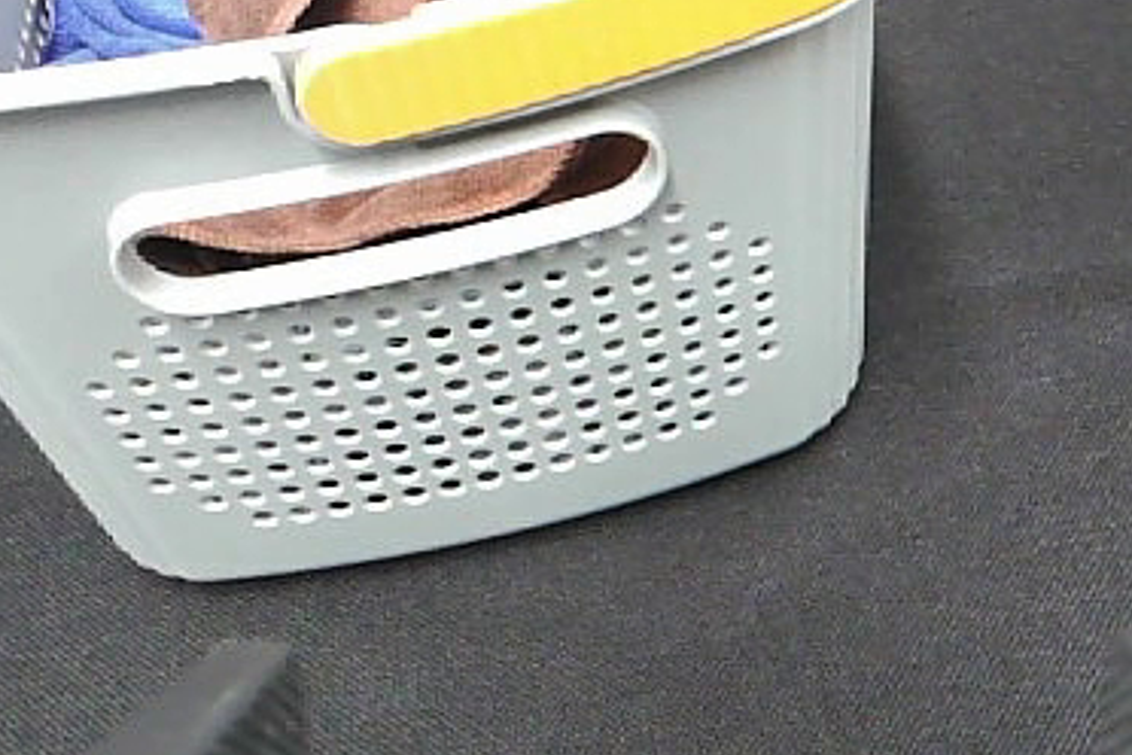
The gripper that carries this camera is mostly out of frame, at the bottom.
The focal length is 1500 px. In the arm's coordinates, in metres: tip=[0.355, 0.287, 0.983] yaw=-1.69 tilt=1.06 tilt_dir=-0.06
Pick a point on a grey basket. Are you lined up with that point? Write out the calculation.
Grey basket: at (491, 339)
Where the gripper would land if lowered straight down: below the image
Offset right in the image ≈ -0.064 m
Offset up in the image ≈ 0.190 m
Image right, in the arm's axes = (cos(yaw), sin(yaw)) = (cos(-1.69), sin(-1.69)) = (-0.119, -0.993)
Image up, in the arm's axes = (-sin(yaw), cos(yaw)) = (0.993, -0.119)
Move = offset right × image right + offset up × image up = -0.064 × (-0.119, -0.993) + 0.190 × (0.993, -0.119) = (0.196, 0.041) m
New position = tip + move = (0.355, 0.287) + (0.196, 0.041) = (0.551, 0.328) m
Distance to move = √(0.196² + 0.041²) = 0.200 m
Lined up (within 0.02 m)? 0.200 ≥ 0.02, so no
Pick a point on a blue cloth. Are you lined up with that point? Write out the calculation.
Blue cloth: at (108, 1)
Where the gripper would land if lowered straight down: below the image
Offset right in the image ≈ -0.205 m
Offset up in the image ≈ 0.352 m
Image right, in the arm's axes = (cos(yaw), sin(yaw)) = (cos(-1.69), sin(-1.69)) = (-0.119, -0.993)
Image up, in the arm's axes = (-sin(yaw), cos(yaw)) = (0.993, -0.119)
Move = offset right × image right + offset up × image up = -0.205 × (-0.119, -0.993) + 0.352 × (0.993, -0.119) = (0.374, 0.162) m
New position = tip + move = (0.355, 0.287) + (0.374, 0.162) = (0.729, 0.449) m
Distance to move = √(0.374² + 0.162²) = 0.408 m
Lined up (within 0.02 m)? 0.408 ≥ 0.02, so no
